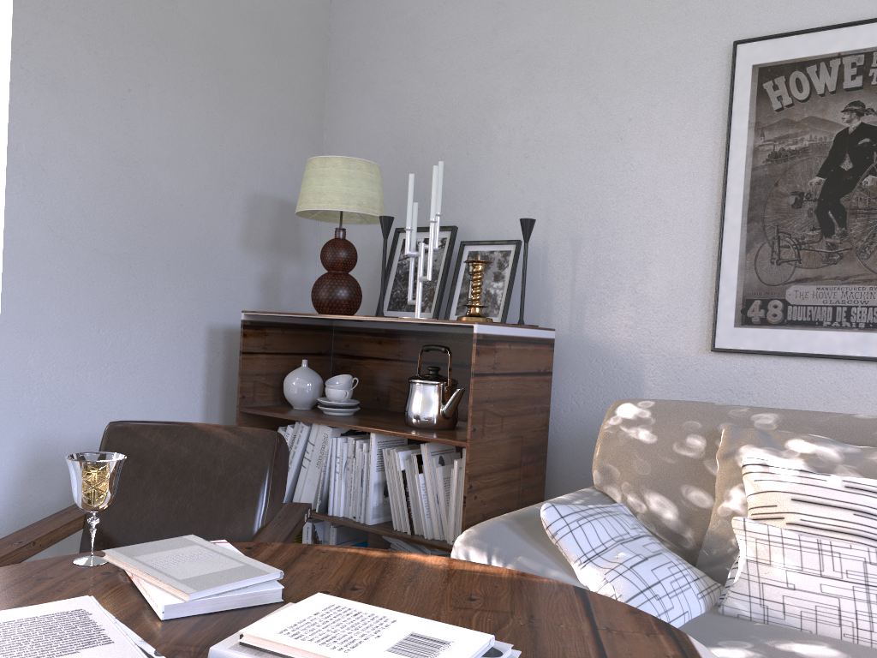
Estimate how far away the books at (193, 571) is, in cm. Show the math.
Opposite edges: (104, 552), (282, 577)
True size ≈ 23.4 cm
Size in pixels = √((282 - 104)² + (577 - 552)²) = 180 px
Focal length ≈ 760 px
Distance from the camera = focal length · true size / size in pixels = 760 · 23.4 / 180 = 98.8 cm
